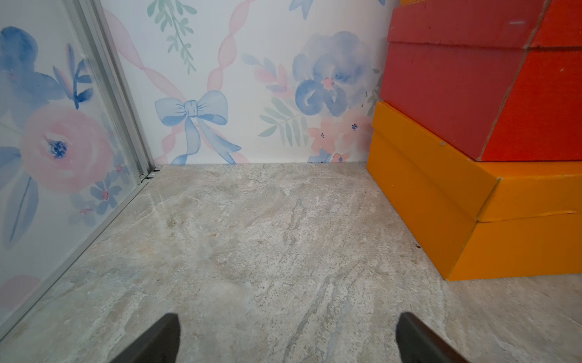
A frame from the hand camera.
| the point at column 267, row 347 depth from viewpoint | 18.5 cm. |
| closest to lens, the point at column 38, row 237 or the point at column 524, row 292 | The point at column 524, row 292. |
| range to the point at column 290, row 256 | 26.5 cm. |
